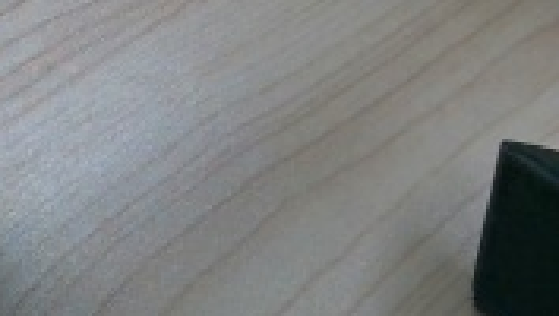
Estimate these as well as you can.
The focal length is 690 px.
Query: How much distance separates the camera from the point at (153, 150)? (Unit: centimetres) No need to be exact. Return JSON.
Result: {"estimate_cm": 11}
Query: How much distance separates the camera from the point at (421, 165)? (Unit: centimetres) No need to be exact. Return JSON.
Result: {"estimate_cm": 12}
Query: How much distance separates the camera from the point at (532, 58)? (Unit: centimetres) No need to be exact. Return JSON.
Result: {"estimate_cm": 13}
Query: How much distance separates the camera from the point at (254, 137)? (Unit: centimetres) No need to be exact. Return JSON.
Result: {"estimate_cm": 12}
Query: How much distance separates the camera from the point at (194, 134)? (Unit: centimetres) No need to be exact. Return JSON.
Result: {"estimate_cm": 12}
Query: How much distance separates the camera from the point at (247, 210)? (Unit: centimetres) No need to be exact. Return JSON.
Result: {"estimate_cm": 11}
